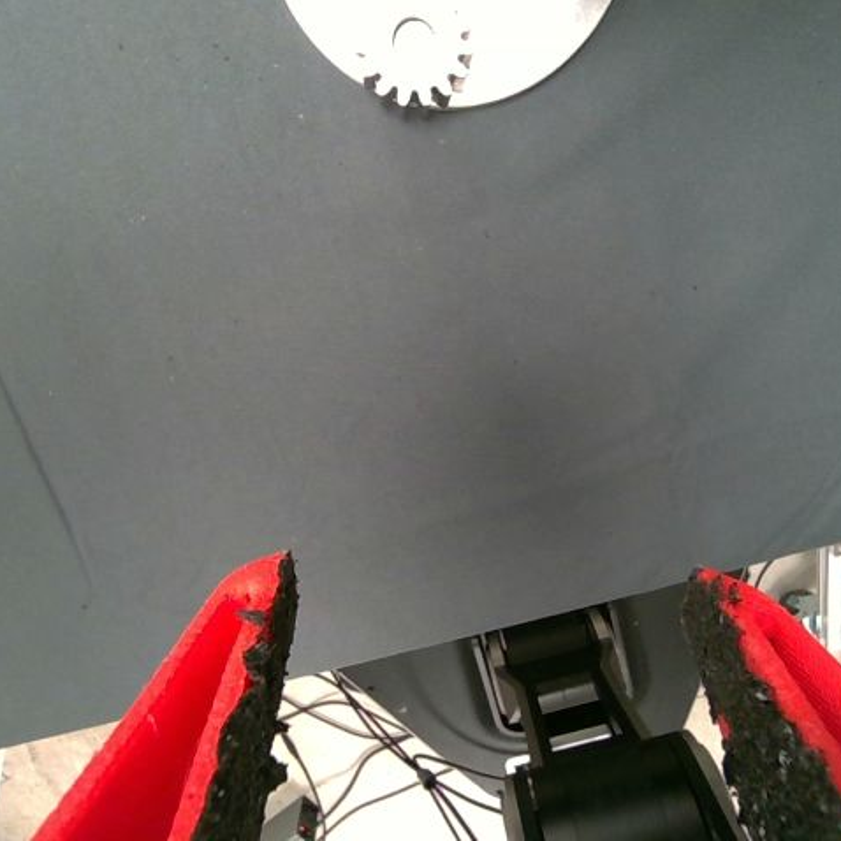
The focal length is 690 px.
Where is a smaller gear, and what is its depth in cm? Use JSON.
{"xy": [417, 58], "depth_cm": 26.9}
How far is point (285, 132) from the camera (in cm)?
27.8
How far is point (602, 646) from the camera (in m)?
0.94
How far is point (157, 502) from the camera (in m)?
0.32
